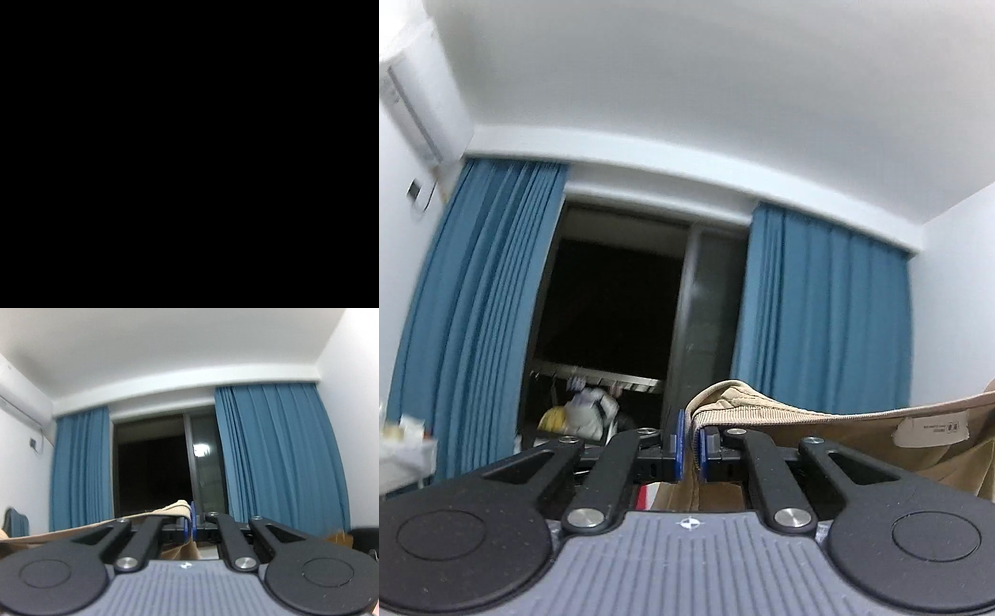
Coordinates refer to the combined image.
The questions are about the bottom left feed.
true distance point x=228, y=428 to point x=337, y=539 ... 1.47m
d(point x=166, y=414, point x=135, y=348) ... 0.83m
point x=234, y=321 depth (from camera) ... 1.40m
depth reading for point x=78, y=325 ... 1.17m
